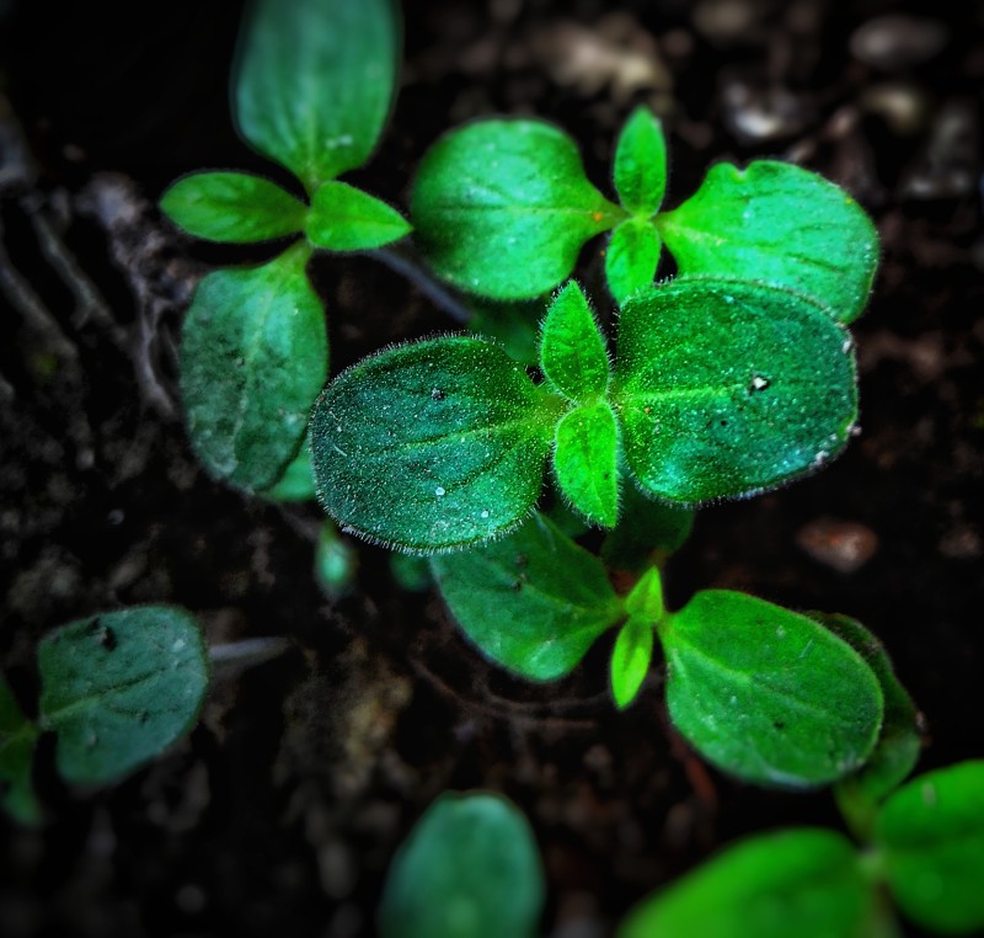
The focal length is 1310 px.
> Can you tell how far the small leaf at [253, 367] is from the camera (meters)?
It's about 0.116 m away.
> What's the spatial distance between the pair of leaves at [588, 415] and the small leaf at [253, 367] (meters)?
Just about 0.030 m.
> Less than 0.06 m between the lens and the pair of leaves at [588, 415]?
no
